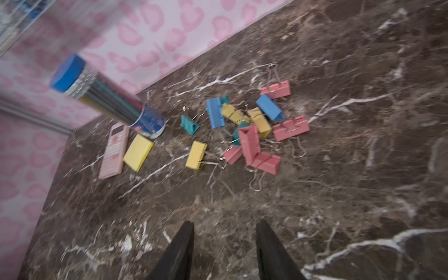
Which 3D move takes the blue clip @ column 265, row 103 to the pink clip @ column 294, row 126, stated as camera left/right, up/down and forward/back distances? A rough figure will do.
=> Right by 4 centimetres, down by 4 centimetres, back by 3 centimetres
hey, in this photo is the pink calculator on the left or right side of the pink clip @ column 294, row 126?
=> Left
The blue lid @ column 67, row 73 is the destination. Which way should the blue clip @ column 265, row 103 be pushed: left or right?
=> Left
When the pink calculator is moved over to the blue clip @ column 265, row 103, does it end up farther from the camera or closer to it?
=> Closer
Is the pink clip @ column 294, row 126 thinner than 4.3 centimetres in width? Write 1 for yes and 0 for no.
=> 1
Toward the pink calculator in the image: is the blue clip @ column 265, row 103 moved up or down?
=> Down
